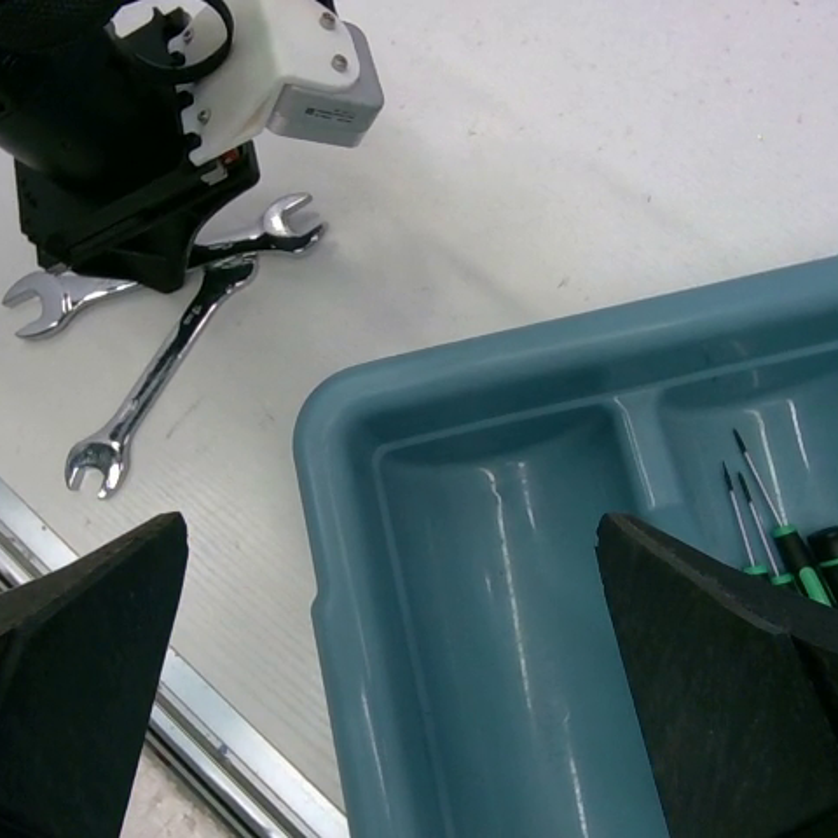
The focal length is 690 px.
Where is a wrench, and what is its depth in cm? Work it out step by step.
Pixel: (103, 453)
Opposite edges: (94, 469), (229, 258)
Span in the image = sqrt((229 - 94)^2 + (469 - 258)^2) = 250 px
Physical span: about 13.1 cm
Depth = focal length * physical span / span in the image = 690 * 13.1 / 250 = 36.2 cm
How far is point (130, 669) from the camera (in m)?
0.118
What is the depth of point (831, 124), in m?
0.360
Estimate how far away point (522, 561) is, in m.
0.314
